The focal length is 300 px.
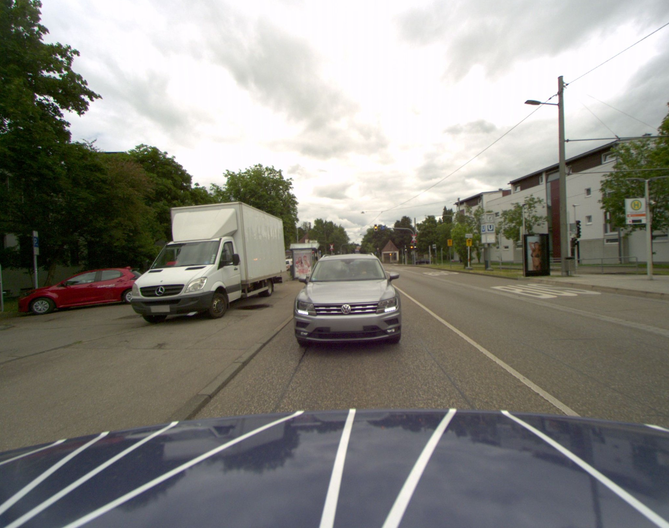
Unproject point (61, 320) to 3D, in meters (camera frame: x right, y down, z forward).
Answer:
(-8.70, 1.80, 10.11)

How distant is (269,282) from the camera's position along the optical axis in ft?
41.8

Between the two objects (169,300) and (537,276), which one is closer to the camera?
(169,300)

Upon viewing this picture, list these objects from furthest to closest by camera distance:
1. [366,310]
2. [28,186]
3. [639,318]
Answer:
[28,186]
[639,318]
[366,310]

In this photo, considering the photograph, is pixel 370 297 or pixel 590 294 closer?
pixel 370 297

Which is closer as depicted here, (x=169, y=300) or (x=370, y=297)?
(x=370, y=297)

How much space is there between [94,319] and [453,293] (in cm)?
1305

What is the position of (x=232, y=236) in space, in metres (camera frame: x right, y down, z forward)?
(-3.13, -0.87, 9.46)

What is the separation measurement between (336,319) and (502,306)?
275 inches

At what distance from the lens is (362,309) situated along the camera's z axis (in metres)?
4.55

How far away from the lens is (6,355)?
6138mm

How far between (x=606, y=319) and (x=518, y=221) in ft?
102

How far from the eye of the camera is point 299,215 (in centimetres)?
5280

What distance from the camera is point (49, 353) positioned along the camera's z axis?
6169 millimetres

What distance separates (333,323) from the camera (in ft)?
14.7

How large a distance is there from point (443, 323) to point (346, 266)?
9.56 ft

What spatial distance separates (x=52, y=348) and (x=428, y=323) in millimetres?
8153

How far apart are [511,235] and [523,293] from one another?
26.0 metres

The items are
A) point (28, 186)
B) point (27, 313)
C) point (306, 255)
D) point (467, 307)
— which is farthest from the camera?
point (306, 255)

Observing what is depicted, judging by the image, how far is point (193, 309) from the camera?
725 centimetres

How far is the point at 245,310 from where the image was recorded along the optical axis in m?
10.3

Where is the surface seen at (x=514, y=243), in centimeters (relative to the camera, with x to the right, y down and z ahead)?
(2483, -280, 3904)

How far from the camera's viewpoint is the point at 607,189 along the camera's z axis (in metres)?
25.6
